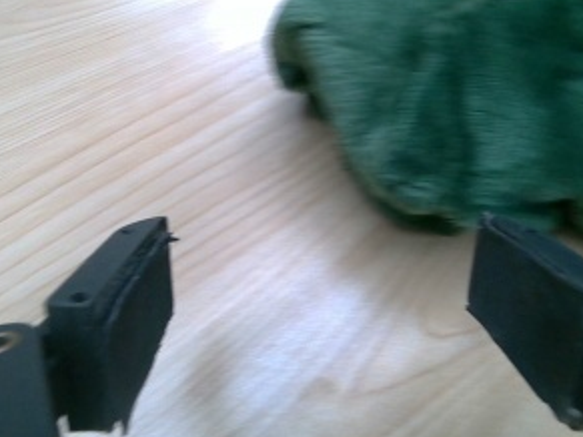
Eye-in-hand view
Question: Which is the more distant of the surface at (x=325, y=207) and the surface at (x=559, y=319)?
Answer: the surface at (x=325, y=207)

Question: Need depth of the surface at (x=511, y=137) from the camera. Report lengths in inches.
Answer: 5.0 in

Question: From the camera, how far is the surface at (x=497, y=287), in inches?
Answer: 3.5 in

